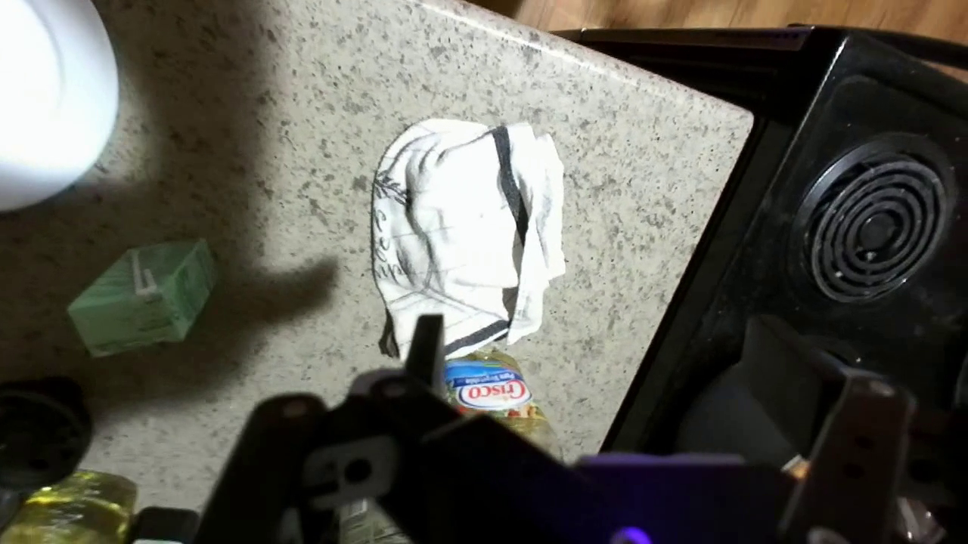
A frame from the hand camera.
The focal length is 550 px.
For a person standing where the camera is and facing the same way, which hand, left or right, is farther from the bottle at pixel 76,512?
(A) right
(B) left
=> A
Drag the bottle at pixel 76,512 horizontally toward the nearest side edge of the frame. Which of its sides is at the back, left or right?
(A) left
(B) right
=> B
